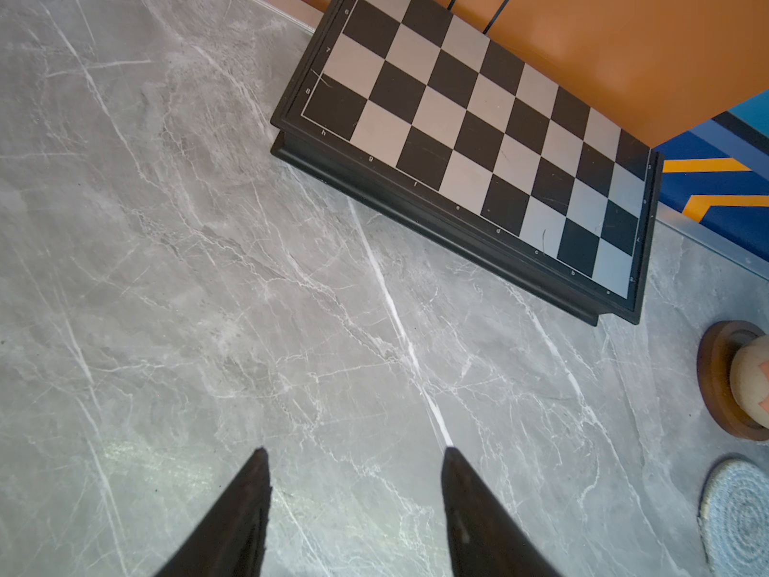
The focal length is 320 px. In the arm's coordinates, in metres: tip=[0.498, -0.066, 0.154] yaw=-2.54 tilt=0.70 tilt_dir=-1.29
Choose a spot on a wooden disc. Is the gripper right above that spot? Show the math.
Wooden disc: at (728, 335)
Going straight down, the gripper lands at: (301, 401)
Error right in the picture ≈ 0.418 m
Error up in the picture ≈ 0.044 m
Picture right, in the arm's axes = (cos(yaw), sin(yaw)) = (cos(-2.54), sin(-2.54)) = (-0.824, -0.566)
Picture up, in the arm's axes = (-sin(yaw), cos(yaw)) = (0.566, -0.824)
Move = error right × picture right + error up × picture up = 0.418 × (-0.824, -0.566) + 0.044 × (0.566, -0.824) = (-0.320, -0.273) m
Target = tip + move = (0.498, -0.066) + (-0.320, -0.273) = (0.178, -0.339) m
Distance to move = √((-0.320)² + (-0.273)²) = 0.421 m
Lined up (within 0.02 m)? 0.421 ≥ 0.02, so no
